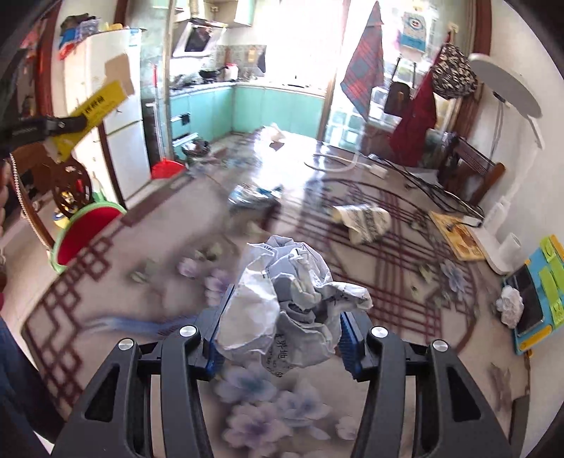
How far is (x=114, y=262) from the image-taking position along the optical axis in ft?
0.797

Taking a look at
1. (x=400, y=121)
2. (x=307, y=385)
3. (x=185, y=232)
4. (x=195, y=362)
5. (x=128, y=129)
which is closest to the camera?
(x=195, y=362)

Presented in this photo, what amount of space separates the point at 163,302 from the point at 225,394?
12.8cm

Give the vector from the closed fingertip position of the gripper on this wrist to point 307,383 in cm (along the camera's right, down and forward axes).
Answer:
(2.4, 10.9, 5.0)

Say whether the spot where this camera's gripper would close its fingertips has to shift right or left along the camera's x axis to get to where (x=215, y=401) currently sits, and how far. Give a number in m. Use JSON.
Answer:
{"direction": "left", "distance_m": 0.064}

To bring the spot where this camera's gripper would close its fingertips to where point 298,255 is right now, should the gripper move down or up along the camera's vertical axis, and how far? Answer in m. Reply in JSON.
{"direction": "up", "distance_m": 0.028}

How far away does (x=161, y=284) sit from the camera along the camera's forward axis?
237 mm

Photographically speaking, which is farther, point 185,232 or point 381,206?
point 381,206

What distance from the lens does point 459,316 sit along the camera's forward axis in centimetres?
24.5

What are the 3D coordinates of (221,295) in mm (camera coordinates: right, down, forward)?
(-72, 68, 241)

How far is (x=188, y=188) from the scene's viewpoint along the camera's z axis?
15.28 inches

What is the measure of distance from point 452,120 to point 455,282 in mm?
1004

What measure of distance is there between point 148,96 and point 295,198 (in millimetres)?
1764

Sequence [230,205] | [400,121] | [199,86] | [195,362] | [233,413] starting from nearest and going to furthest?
[195,362]
[233,413]
[230,205]
[400,121]
[199,86]

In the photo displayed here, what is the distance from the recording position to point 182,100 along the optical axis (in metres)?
1.647

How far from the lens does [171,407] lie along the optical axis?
0.127 ft

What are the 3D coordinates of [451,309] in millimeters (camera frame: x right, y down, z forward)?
(270, 116, 255)

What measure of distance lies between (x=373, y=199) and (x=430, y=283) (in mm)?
228

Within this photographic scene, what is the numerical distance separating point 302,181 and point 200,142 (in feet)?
5.630

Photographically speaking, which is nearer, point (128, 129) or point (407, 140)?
point (407, 140)

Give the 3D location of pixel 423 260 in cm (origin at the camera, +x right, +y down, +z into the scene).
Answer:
(25.3, 4.1, 32.8)

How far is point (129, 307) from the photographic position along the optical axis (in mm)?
204

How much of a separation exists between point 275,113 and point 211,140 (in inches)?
34.01

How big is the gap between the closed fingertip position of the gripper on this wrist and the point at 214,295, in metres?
0.141

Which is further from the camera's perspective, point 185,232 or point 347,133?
point 347,133

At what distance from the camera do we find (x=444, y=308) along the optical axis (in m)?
0.256

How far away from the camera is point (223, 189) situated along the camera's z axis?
0.399 metres
